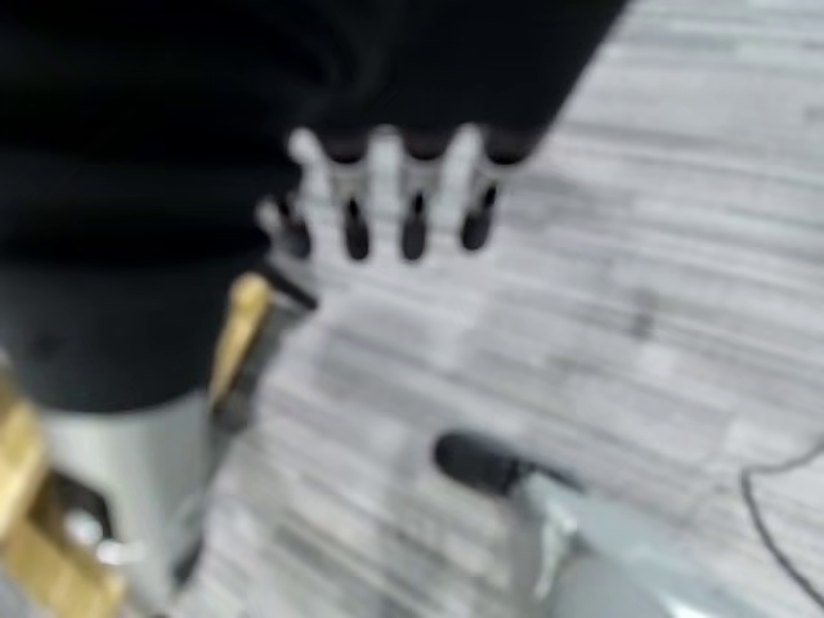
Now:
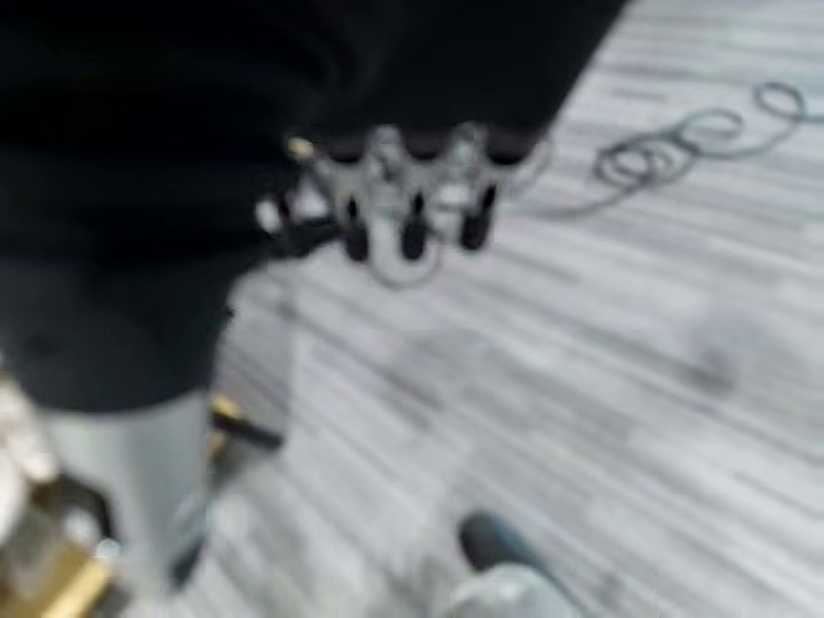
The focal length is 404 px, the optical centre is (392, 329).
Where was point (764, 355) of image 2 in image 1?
[735, 110]
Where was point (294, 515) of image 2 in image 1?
[347, 358]
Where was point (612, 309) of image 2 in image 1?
[597, 105]
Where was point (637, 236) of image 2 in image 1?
hidden
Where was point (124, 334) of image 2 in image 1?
on the gripper
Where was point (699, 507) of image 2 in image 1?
[702, 242]
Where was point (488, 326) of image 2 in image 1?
hidden
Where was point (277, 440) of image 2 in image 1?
[314, 303]
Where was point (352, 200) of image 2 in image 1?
on the gripper
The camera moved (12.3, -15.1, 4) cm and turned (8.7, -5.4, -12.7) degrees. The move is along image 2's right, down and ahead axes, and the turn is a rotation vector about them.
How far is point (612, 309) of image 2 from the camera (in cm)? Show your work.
Same point in image 1: (597, 105)
Lens distortion: small
With the camera's turn undone = (597, 105) rotated by (-8.7, 5.4, 12.7) degrees = (671, 222)
Shift in y = 222 - 309 = -87 px
Pixels from centre = 222 - 329 = -107 px
Depth = (focal length × move down - pixels from centre × move ahead) / shift = (404 × (-15.1) - (-107) × 4) / (-87) = (-6100.4 - (-428)) / (-87) = -5672.4 / (-87) = 65.2 cm
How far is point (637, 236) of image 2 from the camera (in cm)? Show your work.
Same point in image 1: hidden, so can't triangulate
Estimated depth ≈ 70.5 cm
